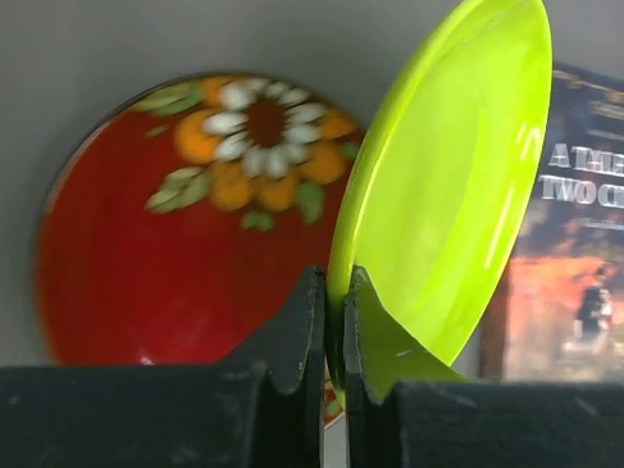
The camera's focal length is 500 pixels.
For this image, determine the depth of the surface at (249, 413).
0.036 meters.
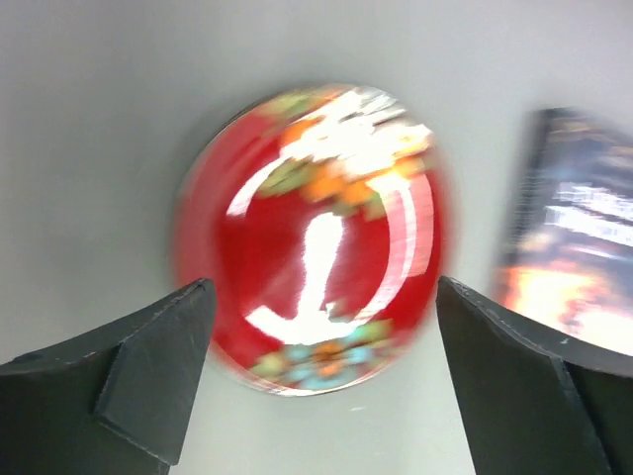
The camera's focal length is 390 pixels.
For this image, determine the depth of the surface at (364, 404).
0.246 meters.
